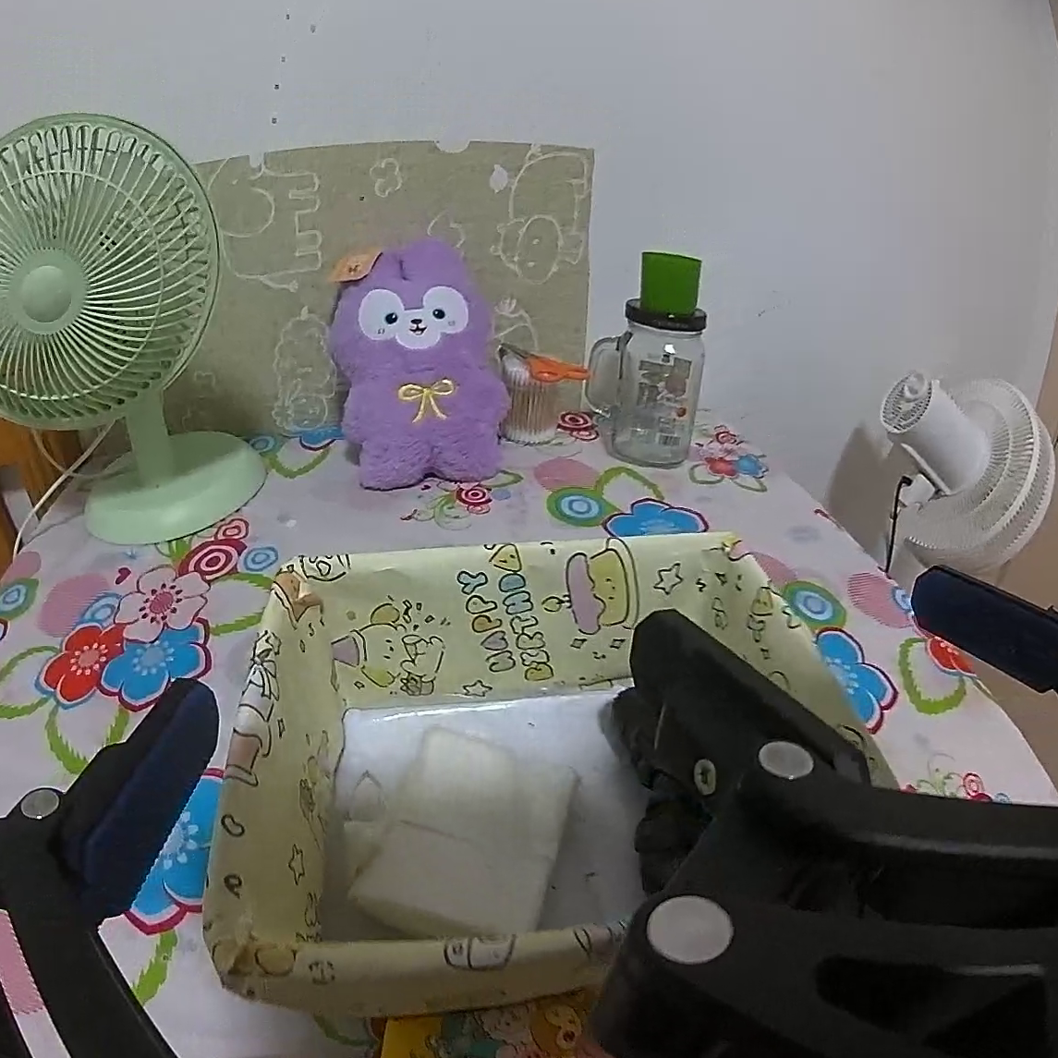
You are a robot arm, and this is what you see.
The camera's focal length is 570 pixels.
Operator: Measuring sideways from the green fan @ [69, 267], which edge of the frame, left or right, could a ruler reach only in the longest distance?
Robot: right
Operator: Which of the purple plush toy @ [407, 337] or the green fan @ [69, 267] would a right-to-left scan of the image pass over second?
Robot: the green fan
Operator: After turning the image 90 degrees clockwise, is the purple plush toy @ [407, 337] above or below the green lid @ [670, 279]?
Robot: above
Operator: If you ran a tape measure from the lens to each object, which of the purple plush toy @ [407, 337] or the green fan @ [69, 267] would give the smaller reading?
Robot: the green fan
Operator: With two side-by-side cameras at this spot, which would have the smaller pixel offset between views: the green lid @ [670, 279] or the green fan @ [69, 267]?
Robot: the green lid
